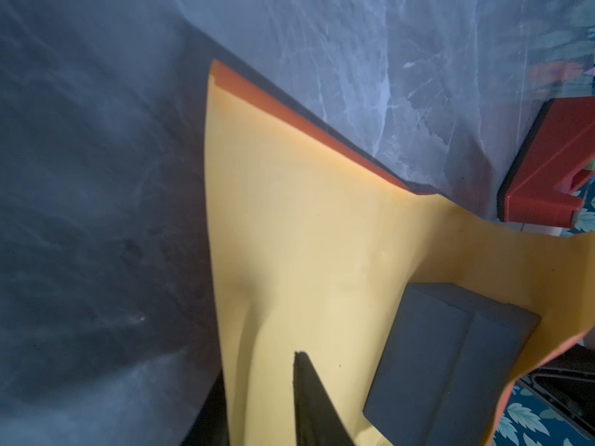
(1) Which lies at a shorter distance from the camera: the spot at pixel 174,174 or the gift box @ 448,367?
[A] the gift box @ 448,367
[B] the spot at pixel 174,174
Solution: [B] the spot at pixel 174,174
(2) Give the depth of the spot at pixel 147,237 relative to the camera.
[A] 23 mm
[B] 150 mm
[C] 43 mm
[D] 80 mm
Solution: [D] 80 mm
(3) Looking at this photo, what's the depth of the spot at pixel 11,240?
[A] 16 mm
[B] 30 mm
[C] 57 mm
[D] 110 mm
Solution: [C] 57 mm
